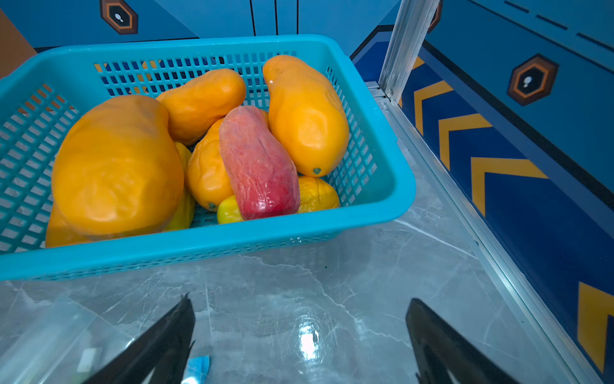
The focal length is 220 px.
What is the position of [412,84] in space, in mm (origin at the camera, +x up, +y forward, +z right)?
(185, 416, 217)

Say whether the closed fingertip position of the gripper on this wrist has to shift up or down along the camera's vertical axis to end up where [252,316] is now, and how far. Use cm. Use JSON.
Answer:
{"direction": "down", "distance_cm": 5.7}

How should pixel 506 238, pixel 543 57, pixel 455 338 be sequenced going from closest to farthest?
pixel 455 338, pixel 543 57, pixel 506 238

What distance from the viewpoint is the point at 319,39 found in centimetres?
28.0

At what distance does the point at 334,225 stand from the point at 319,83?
141mm

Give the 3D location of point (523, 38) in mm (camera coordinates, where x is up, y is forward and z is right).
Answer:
(153, 236, 246)

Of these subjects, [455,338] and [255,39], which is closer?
[455,338]

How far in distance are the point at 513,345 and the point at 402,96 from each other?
0.402m

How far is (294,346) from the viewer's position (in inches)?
7.16

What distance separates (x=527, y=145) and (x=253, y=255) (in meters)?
0.329

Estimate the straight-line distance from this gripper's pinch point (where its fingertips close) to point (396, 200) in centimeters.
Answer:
8.7

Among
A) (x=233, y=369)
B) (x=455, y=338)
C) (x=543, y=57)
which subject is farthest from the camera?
(x=543, y=57)

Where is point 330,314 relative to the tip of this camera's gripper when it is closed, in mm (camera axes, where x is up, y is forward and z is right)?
(-57, 100, 27)

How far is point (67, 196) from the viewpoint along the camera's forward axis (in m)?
0.137

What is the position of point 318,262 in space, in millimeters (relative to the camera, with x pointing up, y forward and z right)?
(-72, 222, 18)

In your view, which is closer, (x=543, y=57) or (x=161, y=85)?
(x=543, y=57)

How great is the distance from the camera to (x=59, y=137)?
9.93 inches

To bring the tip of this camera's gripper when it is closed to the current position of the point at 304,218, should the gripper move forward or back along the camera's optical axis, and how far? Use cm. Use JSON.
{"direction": "forward", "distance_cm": 3.7}

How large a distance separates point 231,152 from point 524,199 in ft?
1.095

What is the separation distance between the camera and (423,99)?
1.288 feet

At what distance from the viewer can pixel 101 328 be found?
0.186m

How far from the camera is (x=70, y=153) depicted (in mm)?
150

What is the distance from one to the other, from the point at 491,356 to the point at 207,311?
0.248 meters

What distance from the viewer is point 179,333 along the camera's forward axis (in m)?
0.085

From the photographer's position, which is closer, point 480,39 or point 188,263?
point 188,263

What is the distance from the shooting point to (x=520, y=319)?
0.199 meters

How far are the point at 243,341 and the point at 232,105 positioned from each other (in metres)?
0.222
